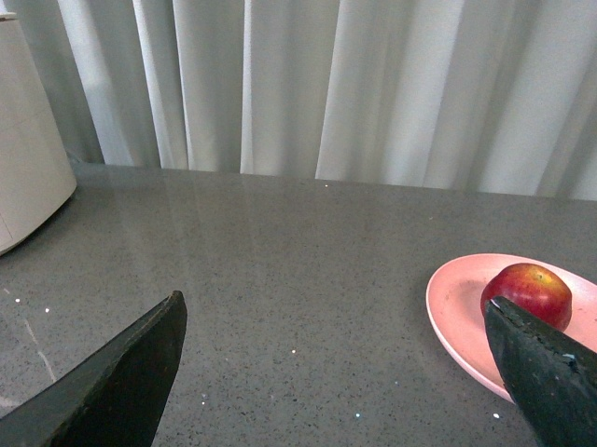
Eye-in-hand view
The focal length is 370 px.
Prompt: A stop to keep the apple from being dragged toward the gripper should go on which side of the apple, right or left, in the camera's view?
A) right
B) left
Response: B) left

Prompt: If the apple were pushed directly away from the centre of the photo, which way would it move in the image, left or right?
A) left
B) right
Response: B) right

